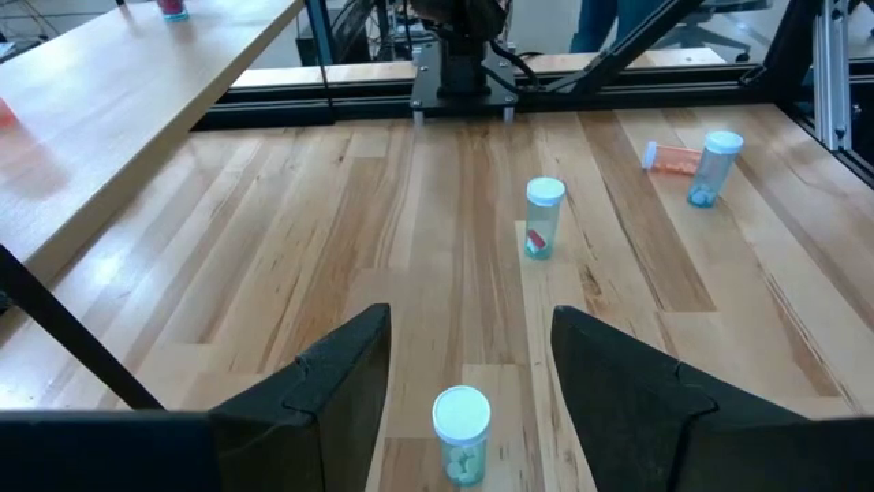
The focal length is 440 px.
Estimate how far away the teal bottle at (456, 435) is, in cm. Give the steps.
Real span: about 2.2 cm
Opposite edges: (436, 435), (486, 435)
Span in pixels = 486 - 436 = 50 px
Depth = focal length * real span / span in pixels = 440 * 2.2 / 50 = 19.4 cm
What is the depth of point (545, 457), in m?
0.24
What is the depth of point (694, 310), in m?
0.30
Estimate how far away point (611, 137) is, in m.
0.48
